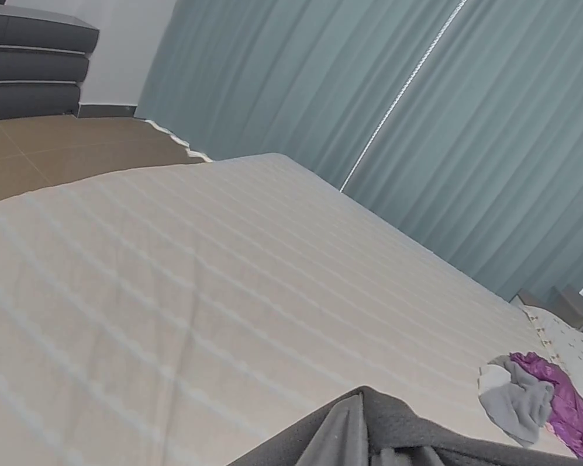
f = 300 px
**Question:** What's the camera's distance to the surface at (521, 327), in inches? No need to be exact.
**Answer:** 41 inches

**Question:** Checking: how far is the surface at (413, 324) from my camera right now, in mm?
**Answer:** 717 millimetres

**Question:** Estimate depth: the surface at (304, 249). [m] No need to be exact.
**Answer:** 0.80 metres

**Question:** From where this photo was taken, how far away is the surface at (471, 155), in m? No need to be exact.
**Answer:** 1.43 metres

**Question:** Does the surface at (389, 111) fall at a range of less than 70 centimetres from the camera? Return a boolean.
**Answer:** False

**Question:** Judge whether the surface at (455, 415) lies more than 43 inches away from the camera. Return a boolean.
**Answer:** False

